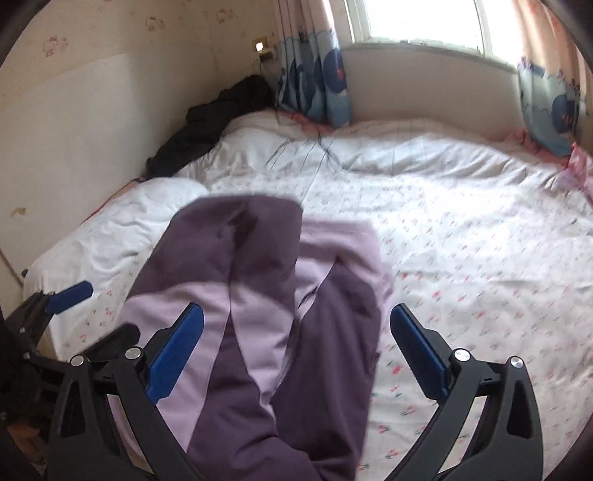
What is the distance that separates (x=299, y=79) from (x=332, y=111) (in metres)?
0.21

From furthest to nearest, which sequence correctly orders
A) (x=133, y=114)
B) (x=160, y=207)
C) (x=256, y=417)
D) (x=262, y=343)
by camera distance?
(x=133, y=114)
(x=160, y=207)
(x=262, y=343)
(x=256, y=417)

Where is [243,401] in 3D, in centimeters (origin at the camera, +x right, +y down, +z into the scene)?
(-3.3, 10.2, 11.7)

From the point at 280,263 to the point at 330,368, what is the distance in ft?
0.30

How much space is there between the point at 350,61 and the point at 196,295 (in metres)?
1.07

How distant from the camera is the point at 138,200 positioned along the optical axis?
1.707ft

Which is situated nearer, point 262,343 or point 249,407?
point 249,407

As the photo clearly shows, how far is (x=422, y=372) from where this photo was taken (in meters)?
0.07

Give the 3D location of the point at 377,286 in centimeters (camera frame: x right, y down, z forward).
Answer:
(8.3, 4.7, 22.5)

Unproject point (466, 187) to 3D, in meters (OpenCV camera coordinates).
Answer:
(0.477, -0.150, 0.503)

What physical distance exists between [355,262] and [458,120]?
997 mm

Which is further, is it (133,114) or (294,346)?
(133,114)

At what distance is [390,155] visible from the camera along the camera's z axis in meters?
0.64

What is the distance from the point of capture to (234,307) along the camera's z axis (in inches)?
6.30

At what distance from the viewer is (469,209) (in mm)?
420

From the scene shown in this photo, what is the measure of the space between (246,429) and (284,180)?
0.65 metres

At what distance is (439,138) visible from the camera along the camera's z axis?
2.111ft

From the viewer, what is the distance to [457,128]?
740 millimetres

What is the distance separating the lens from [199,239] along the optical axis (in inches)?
8.57

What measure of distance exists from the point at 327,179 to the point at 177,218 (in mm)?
475

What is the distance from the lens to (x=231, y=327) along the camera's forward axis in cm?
15.1

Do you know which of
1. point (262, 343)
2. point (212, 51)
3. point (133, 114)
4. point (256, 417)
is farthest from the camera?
point (212, 51)

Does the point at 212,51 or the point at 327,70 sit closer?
the point at 327,70
